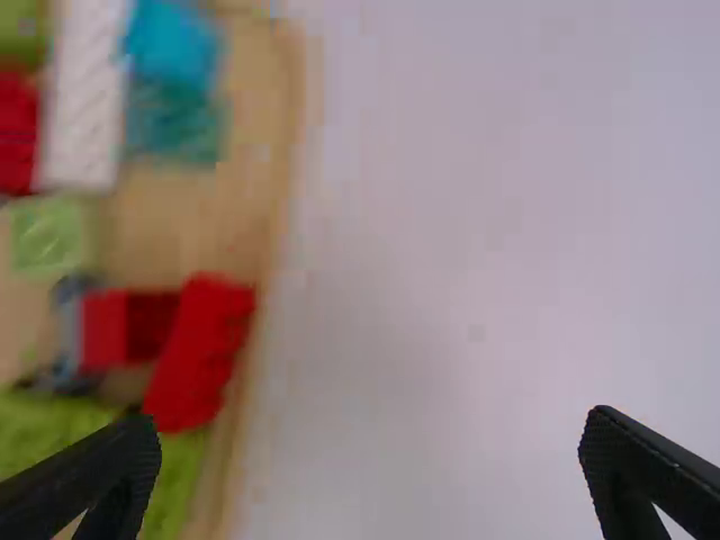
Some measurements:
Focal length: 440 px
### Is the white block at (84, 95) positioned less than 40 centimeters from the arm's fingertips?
Yes

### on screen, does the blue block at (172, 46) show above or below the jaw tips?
Above

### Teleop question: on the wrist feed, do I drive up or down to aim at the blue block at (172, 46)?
Up

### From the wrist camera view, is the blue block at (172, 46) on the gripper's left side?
Yes

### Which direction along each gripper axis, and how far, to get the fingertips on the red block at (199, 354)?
7.0 centimeters to the left, 3.6 centimeters down and 7.6 centimeters forward

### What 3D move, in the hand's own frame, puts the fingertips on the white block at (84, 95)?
13.2 centimeters to the left, 5.9 centimeters up and 14.6 centimeters forward

